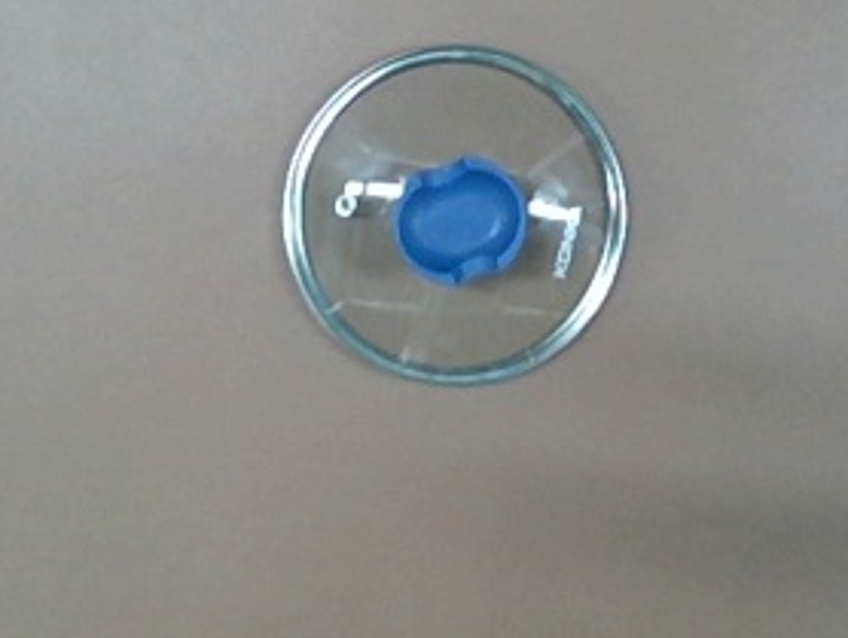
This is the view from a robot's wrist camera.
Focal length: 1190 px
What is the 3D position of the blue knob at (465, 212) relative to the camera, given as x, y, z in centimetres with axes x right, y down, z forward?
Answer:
(2.6, -3.6, 55.7)
